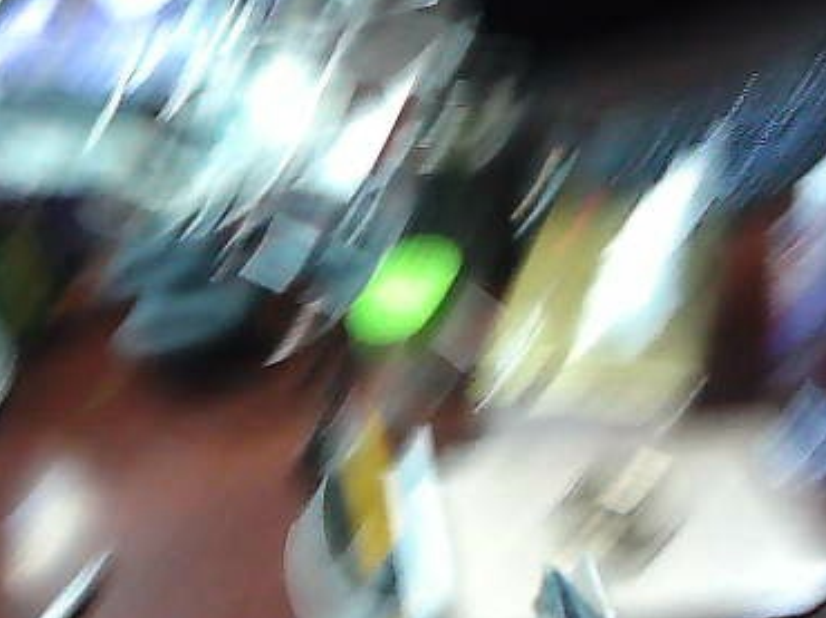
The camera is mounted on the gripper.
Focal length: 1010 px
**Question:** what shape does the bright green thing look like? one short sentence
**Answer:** It looks like a slanted oval, though motion blur may be stretching it.

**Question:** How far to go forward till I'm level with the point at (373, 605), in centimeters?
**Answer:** 19.0

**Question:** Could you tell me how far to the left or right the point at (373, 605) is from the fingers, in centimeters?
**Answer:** 2.3 to the right

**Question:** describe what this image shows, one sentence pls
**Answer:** A heavily motion-blurred view of a cluttered scene, with a reddish-brown area at lower left, a whitish area at lower right, and various bright and colored streaks that are hard to identify.

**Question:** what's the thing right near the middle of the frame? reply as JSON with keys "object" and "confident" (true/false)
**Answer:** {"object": "bright green rounded blob, too blurred to identify", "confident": false}

